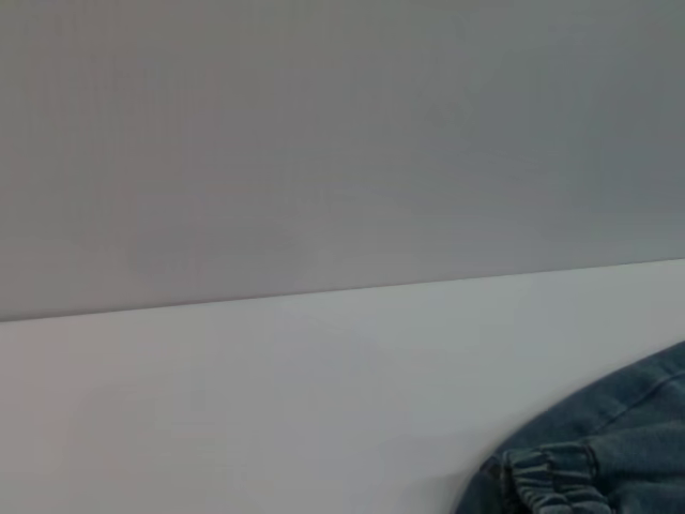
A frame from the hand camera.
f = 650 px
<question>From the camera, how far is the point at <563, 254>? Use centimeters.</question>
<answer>It's 47.3 centimeters away.</answer>
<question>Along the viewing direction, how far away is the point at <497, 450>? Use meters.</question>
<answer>Roughly 0.355 meters from the viewpoint.</answer>
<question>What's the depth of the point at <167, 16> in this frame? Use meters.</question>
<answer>Somewhere near 0.297 meters.</answer>
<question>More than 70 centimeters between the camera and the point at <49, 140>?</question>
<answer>No</answer>
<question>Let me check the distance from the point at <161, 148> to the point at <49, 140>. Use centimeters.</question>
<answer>Roughly 5.3 centimeters.</answer>
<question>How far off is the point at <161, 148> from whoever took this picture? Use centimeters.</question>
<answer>Estimated at 33.9 centimeters.</answer>
